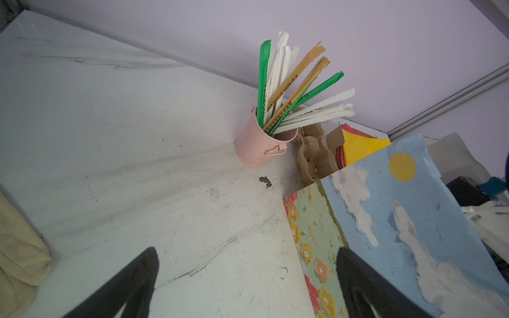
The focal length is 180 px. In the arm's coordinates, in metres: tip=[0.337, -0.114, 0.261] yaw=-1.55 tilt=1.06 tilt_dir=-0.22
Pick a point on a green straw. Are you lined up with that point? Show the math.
Green straw: pixel (266, 45)
Spot straight below the gripper: (189, 269)
Error right in the image ≈ 0.031 m
Error up in the image ≈ 0.230 m
Image right, in the arm's axes = (cos(yaw), sin(yaw)) = (cos(-1.55), sin(-1.55)) = (0.021, -1.000)
Image up, in the arm's axes = (-sin(yaw), cos(yaw)) = (1.000, 0.021)
Move = error right · image right + error up · image up = 0.031 · (0.021, -1.000) + 0.230 · (1.000, 0.021) = (0.231, -0.026) m
New position = tip + move = (0.337, -0.114) + (0.231, -0.026) = (0.568, -0.140) m
Distance to move = √(0.231² + (-0.026)²) = 0.232 m
Lined up (within 0.02 m)? 0.232 ≥ 0.02, so no
